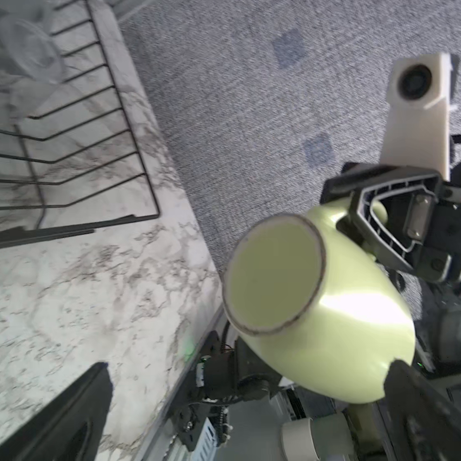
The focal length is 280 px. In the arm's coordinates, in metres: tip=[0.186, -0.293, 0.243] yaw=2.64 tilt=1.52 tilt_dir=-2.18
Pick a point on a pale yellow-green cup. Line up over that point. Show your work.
Pale yellow-green cup: pixel (318, 311)
Going straight down, the gripper lands: left of the picture
Offset right in the picture ≈ 0.012 m
Offset up in the picture ≈ 0.025 m
Picture right, in the arm's axes = (cos(yaw), sin(yaw)) = (cos(2.64), sin(2.64)) = (-0.877, 0.481)
Picture up, in the arm's axes = (-sin(yaw), cos(yaw)) = (-0.481, -0.877)
Move = offset right × picture right + offset up × picture up = 0.012 × (-0.877, 0.481) + 0.025 × (-0.481, -0.877) = (-0.023, -0.016) m
Target = tip + move = (0.186, -0.293) + (-0.023, -0.016) = (0.163, -0.309) m
Distance to move = √((-0.023)² + (-0.016)²) = 0.028 m
Lined up before moving (within 0.02 m)? 0.028 ≥ 0.02, so no
